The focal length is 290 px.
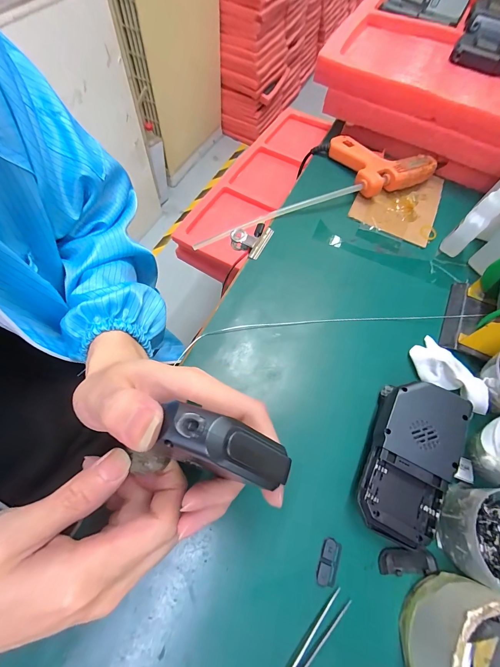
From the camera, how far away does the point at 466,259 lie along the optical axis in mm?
354

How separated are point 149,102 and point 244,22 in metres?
0.529

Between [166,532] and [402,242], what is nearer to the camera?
[166,532]

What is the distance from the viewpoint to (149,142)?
1119 mm

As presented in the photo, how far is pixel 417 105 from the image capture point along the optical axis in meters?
0.361

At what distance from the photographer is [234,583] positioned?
212 mm

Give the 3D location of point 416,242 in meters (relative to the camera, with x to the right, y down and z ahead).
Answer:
(0.204, -0.112, 0.358)

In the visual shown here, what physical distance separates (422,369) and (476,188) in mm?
306

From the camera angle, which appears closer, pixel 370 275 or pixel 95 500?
pixel 95 500

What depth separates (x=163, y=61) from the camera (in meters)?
1.247

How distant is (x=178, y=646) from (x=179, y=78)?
178.1 centimetres

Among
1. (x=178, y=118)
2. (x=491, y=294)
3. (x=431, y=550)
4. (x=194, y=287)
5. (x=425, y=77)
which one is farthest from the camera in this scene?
(x=178, y=118)

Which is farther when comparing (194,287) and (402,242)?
(194,287)

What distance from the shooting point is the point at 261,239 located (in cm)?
34.7

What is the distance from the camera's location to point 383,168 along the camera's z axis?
38.3cm

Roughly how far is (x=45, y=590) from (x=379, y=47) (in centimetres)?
69.4

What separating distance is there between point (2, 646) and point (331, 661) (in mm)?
198

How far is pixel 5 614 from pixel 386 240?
432 mm

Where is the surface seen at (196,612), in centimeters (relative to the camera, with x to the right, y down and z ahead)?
(-3.7, 19.3, 20.1)

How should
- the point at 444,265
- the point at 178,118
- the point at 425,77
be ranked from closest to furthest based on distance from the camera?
the point at 444,265 < the point at 425,77 < the point at 178,118

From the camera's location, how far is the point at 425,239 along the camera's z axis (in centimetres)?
36.0

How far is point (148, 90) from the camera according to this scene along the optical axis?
1117 mm

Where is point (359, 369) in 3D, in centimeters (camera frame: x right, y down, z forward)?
(10.9, 3.6, 29.1)
